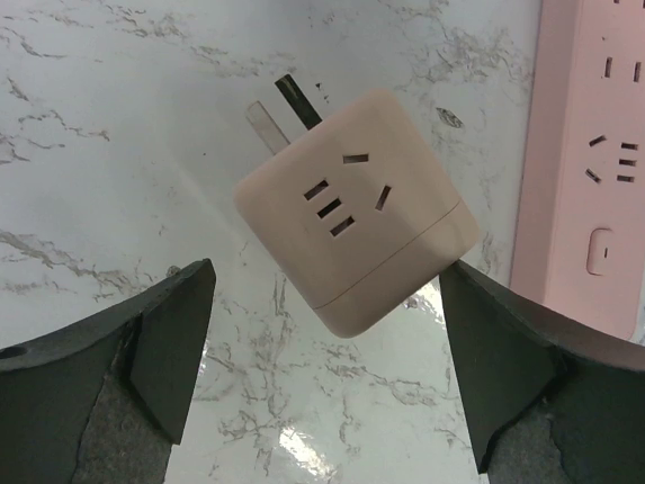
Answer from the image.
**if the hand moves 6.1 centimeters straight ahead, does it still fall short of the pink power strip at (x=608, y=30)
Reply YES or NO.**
YES

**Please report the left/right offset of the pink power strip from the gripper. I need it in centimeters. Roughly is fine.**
11 centimeters to the right

